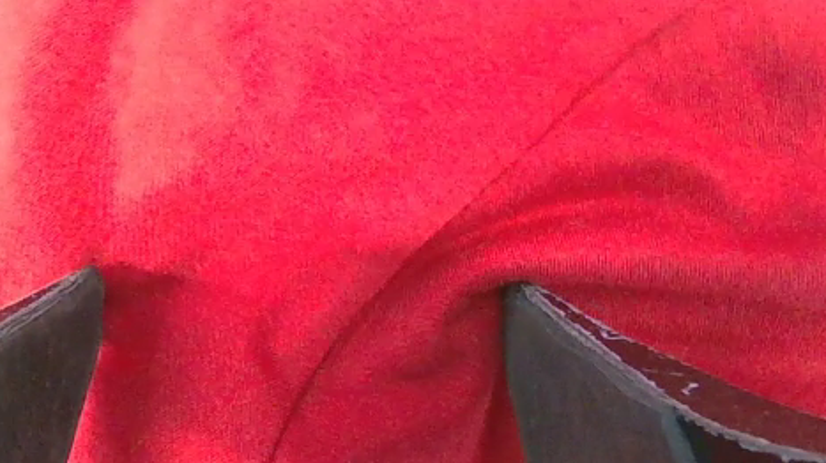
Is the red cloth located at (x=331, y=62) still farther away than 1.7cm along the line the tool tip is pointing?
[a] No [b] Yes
[b] Yes
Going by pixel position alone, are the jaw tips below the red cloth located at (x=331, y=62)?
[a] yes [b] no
[a] yes
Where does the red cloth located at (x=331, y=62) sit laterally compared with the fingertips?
Right by 0.7cm.
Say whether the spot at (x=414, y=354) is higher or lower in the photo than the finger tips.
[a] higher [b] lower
[b] lower
